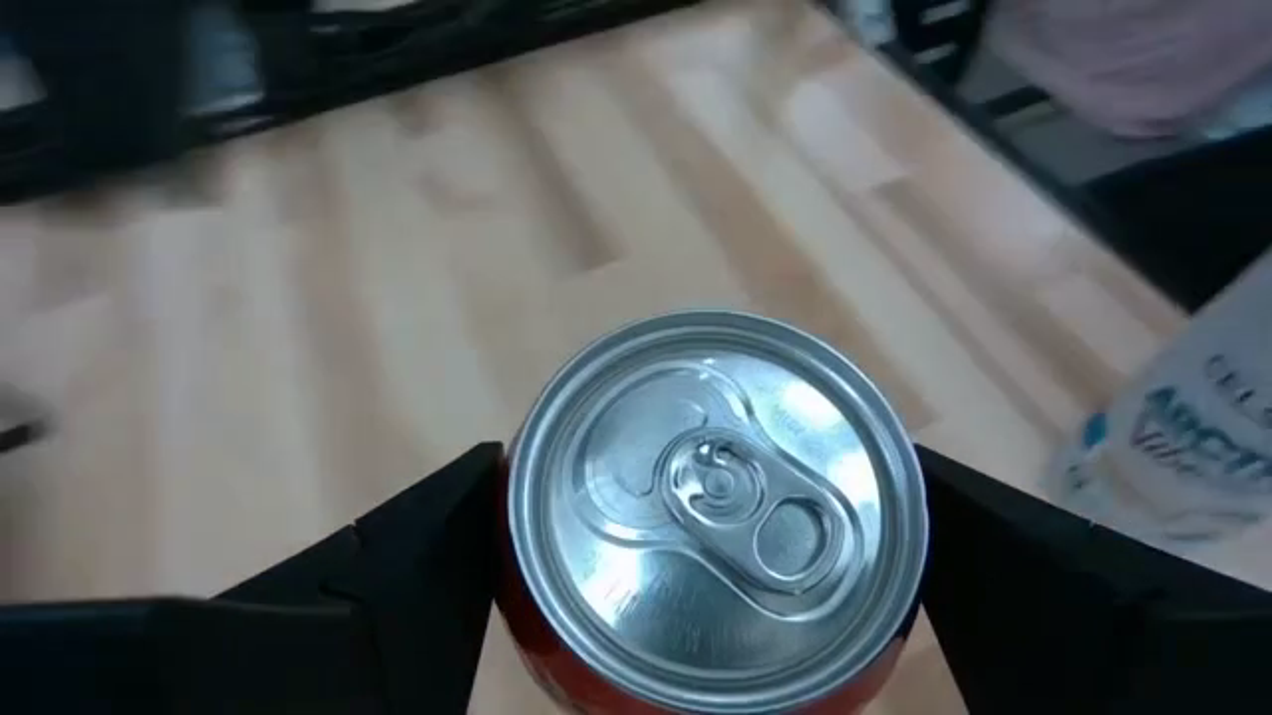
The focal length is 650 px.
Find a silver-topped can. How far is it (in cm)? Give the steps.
Pixel: (718, 509)
Edge pixels: (507, 512), (925, 512)
Size in the image = 925 - 507 = 418 px
Actual size: about 5.5 cm
Distance from the camera = focal length * actual size / size in the image = 650 * 5.5 / 418 = 8.6 cm
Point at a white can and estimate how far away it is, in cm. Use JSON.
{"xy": [1163, 469], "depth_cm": 20.0}
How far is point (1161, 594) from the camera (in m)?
0.06
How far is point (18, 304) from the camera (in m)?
0.33
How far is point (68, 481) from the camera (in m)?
0.27
